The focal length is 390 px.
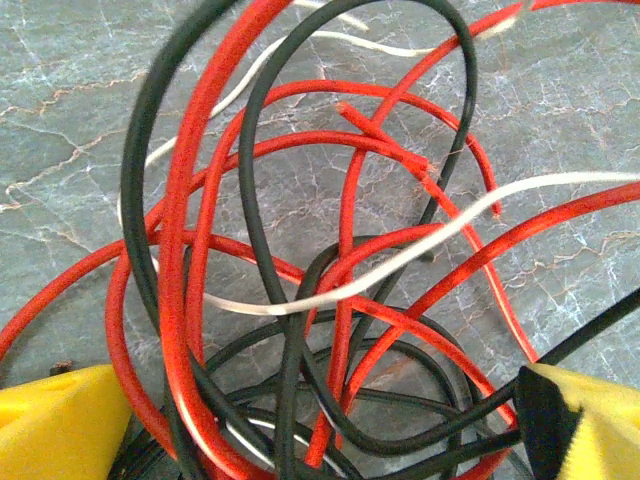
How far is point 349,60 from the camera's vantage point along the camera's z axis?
5.19 inches

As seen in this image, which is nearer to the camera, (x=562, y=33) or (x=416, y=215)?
(x=416, y=215)

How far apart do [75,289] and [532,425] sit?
11.2 centimetres

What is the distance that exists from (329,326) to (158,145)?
0.230 feet

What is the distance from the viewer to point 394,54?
13.8 centimetres

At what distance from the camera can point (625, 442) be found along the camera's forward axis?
61mm

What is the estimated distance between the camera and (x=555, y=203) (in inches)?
5.92

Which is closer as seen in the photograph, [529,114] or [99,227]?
[99,227]

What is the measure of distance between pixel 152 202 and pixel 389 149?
0.071m

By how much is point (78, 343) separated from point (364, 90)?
0.107 m

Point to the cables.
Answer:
[300, 250]

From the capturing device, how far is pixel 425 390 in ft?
0.396

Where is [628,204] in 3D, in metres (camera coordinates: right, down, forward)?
(0.131, -0.015, 0.163)

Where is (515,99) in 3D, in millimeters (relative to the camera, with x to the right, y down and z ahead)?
(78, -55, 153)

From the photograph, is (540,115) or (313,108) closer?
(313,108)

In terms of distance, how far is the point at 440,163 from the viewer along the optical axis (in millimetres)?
136

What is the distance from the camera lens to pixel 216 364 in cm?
10.0

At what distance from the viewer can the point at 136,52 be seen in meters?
0.110
